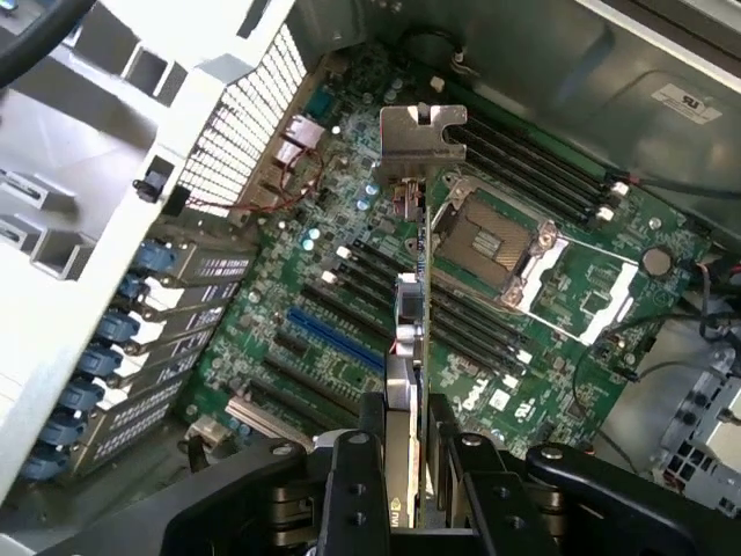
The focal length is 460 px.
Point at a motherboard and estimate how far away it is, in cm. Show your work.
Location: (554, 251)
Opposite edges: (256, 218), (613, 403)
Size in pixels = sqrt((613 - 256)**2 + (403 - 218)**2) = 402 px
Actual size ~ 29.3 cm
Distance = focal length * actual size / size in pixels = 460 * 29.3 / 402 = 33.5 cm
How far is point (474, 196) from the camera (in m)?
0.33
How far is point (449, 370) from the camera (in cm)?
33.7
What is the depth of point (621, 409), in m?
0.35
